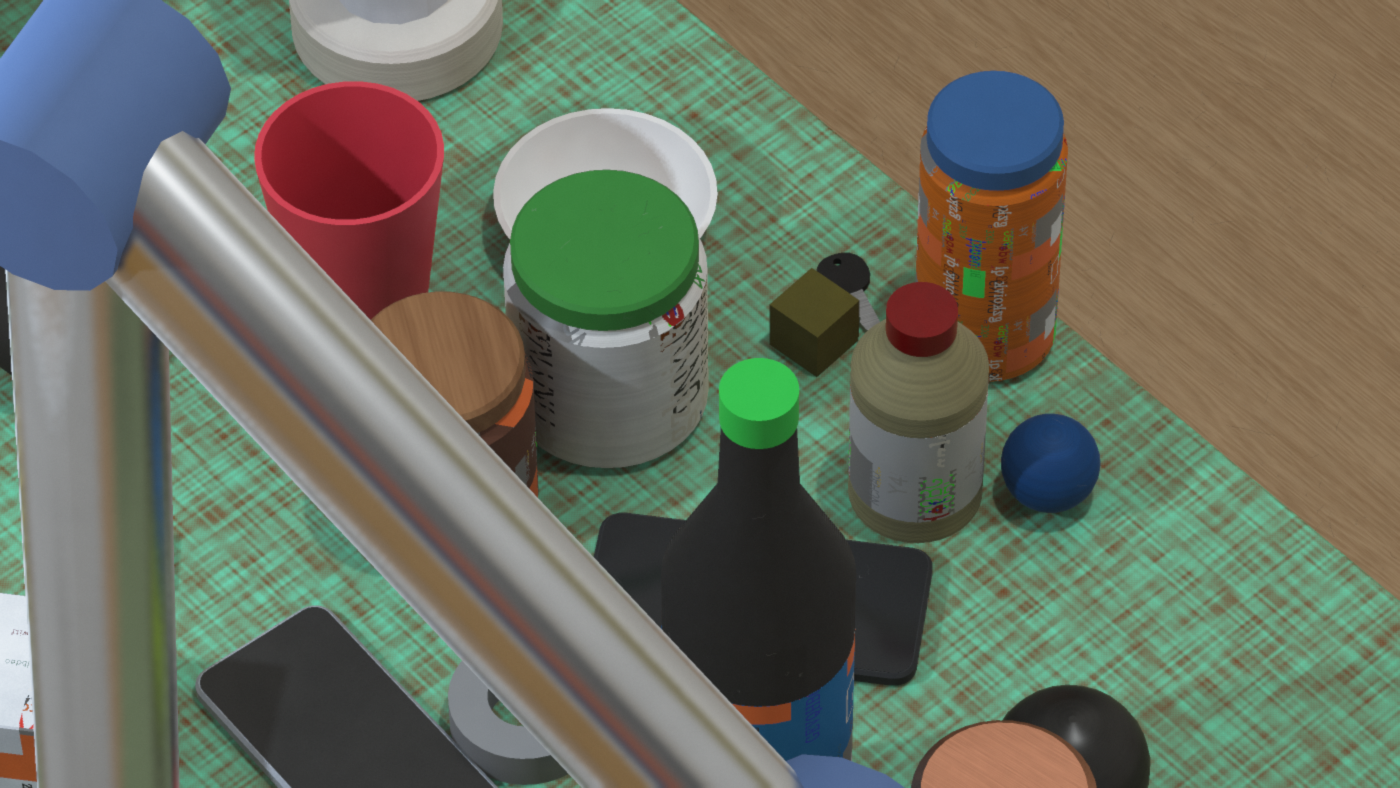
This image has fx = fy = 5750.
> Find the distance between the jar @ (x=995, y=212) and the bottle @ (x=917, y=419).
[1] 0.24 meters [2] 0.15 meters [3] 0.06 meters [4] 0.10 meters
4
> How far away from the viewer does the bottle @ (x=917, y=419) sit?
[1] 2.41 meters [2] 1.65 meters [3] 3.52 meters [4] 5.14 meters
1
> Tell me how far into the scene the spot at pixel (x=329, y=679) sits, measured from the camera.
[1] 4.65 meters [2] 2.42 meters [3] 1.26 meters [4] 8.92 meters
2
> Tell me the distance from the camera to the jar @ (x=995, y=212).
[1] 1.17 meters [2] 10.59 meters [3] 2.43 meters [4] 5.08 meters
3
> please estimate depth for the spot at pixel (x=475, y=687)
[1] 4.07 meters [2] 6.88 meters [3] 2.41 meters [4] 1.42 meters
3
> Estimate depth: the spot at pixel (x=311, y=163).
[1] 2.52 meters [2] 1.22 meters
1
